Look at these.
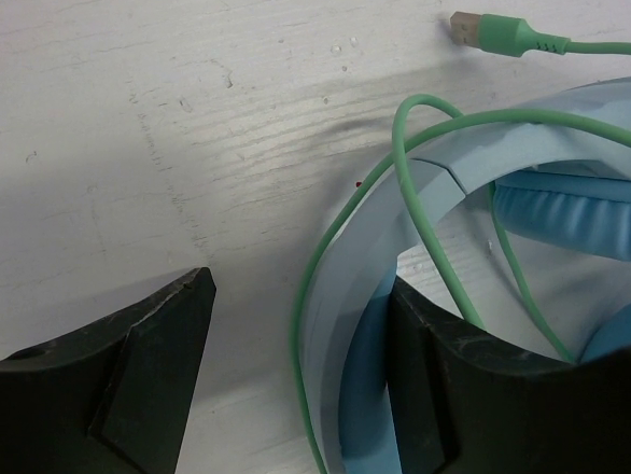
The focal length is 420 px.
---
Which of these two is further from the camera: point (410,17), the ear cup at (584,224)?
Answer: Point (410,17).
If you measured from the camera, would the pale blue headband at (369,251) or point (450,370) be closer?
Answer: Point (450,370).
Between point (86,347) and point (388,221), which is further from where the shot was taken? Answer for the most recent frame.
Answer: Point (388,221).
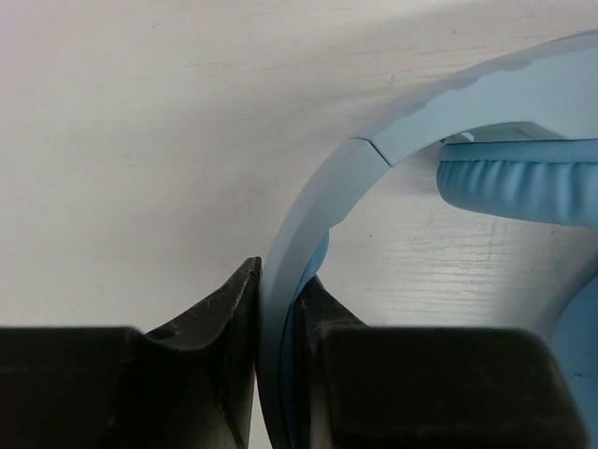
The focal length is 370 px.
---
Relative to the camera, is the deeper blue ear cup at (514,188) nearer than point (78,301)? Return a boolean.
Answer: True
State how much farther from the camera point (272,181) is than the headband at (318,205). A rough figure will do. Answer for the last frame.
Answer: Roughly 9 centimeters.
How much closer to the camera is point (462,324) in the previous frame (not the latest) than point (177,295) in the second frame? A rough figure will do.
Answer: 13 centimeters.
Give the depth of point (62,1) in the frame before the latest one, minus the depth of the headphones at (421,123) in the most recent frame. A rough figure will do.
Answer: 3 centimeters.
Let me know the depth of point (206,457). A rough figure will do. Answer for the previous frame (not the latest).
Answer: Roughly 16 centimeters.
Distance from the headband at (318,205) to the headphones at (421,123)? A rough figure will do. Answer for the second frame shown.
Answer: Roughly 4 centimeters.
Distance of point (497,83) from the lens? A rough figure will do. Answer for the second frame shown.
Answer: Roughly 10 centimeters.
